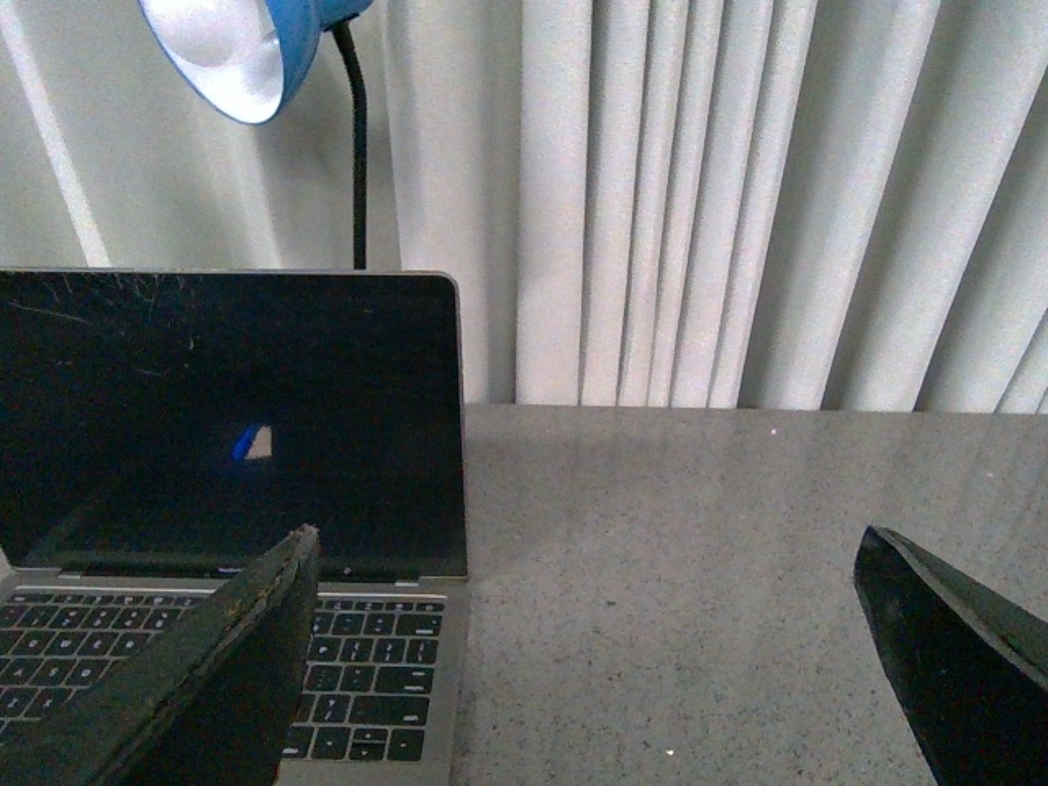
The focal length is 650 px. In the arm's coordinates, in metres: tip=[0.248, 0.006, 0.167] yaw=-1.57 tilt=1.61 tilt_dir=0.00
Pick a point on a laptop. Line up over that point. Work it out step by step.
Laptop: at (190, 416)
Spot straight below the gripper: below the picture
Error right in the picture ≈ -0.197 m
Error up in the picture ≈ 0.240 m
Picture right, in the arm's axes = (cos(yaw), sin(yaw)) = (cos(-1.57), sin(-1.57)) = (0.001, -1.000)
Picture up, in the arm's axes = (-sin(yaw), cos(yaw)) = (1.000, 0.001)
Move = error right × picture right + error up × picture up = -0.197 × (0.001, -1.000) + 0.240 × (1.000, 0.001) = (0.240, 0.197) m
Target = tip + move = (0.248, 0.006) + (0.240, 0.197) = (0.488, 0.203) m
Distance to move = √(0.240² + 0.197²) = 0.310 m
Lined up before moving (within 0.02 m)? 0.310 ≥ 0.02, so no
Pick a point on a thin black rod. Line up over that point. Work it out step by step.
Thin black rod: at (339, 31)
Spot straight below the gripper: below the picture
Error right in the picture ≈ -0.125 m
Error up in the picture ≈ 0.397 m
Picture right, in the arm's axes = (cos(yaw), sin(yaw)) = (cos(-1.57), sin(-1.57)) = (0.001, -1.000)
Picture up, in the arm's axes = (-sin(yaw), cos(yaw)) = (1.000, 0.001)
Move = error right × picture right + error up × picture up = -0.125 × (0.001, -1.000) + 0.397 × (1.000, 0.001) = (0.397, 0.125) m
Target = tip + move = (0.248, 0.006) + (0.397, 0.125) = (0.645, 0.131) m
Distance to move = √(0.397² + 0.125²) = 0.416 m
Lined up before moving (within 0.02 m)? 0.416 ≥ 0.02, so no
